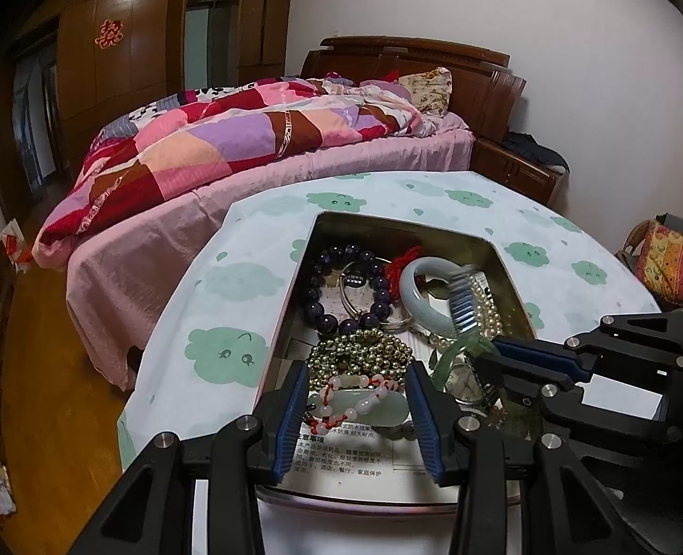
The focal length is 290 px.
Prompt: I need to know if the spot at (120, 223) is closer than 79 centimeters to the camera.
Response: yes

Prompt: I need to know if the printed paper seen at (339, 453) is closer than 7 centimeters to the camera.
Response: no

Prompt: I need to know if the metal tin seen at (402, 224) is closer than 29 centimeters to the camera.
Response: yes

Prompt: I need to know if the spot at (301, 390) is closer than 5 centimeters to the camera.
Response: no

Prompt: I need to know if the patchwork quilt seen at (241, 137) is closer than 41 centimeters to the camera.
Response: no

Prompt: I need to know if the spot at (245, 427) is closer than 10 centimeters to the camera.
Response: yes

